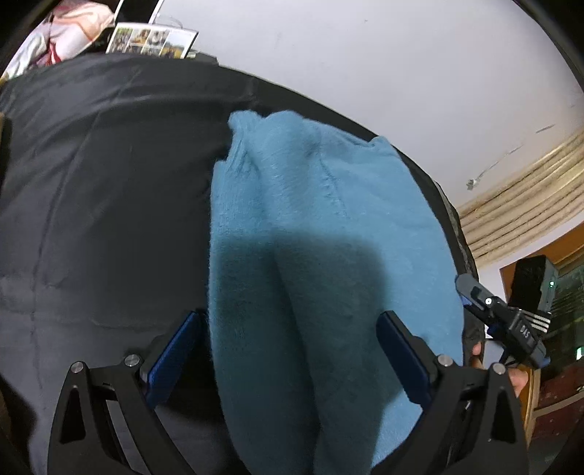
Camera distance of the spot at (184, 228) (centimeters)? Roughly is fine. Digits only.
12
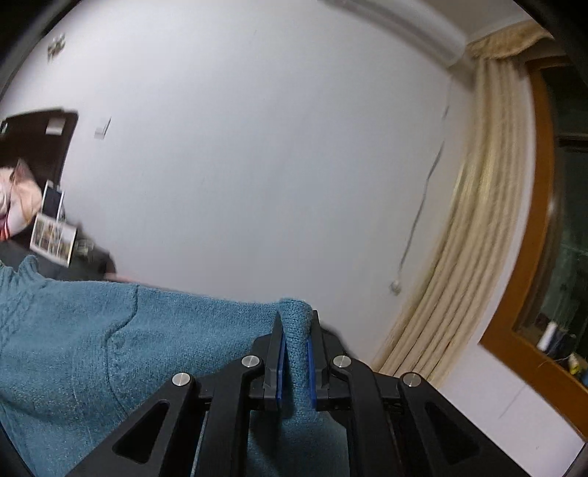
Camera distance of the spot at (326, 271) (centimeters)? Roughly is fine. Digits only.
96
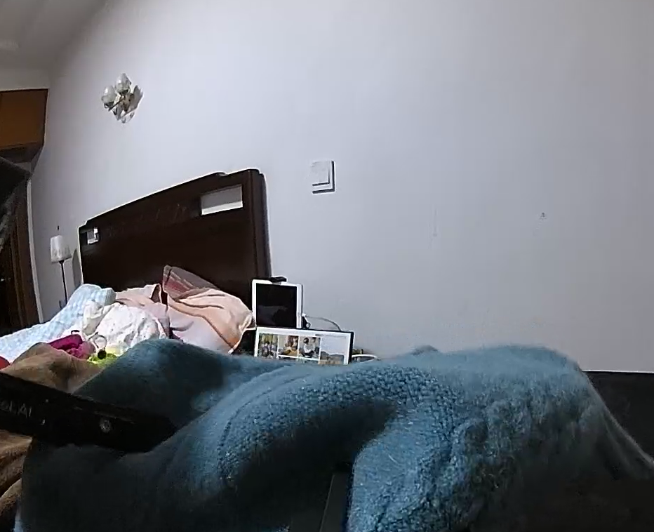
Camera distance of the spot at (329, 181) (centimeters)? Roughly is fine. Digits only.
130
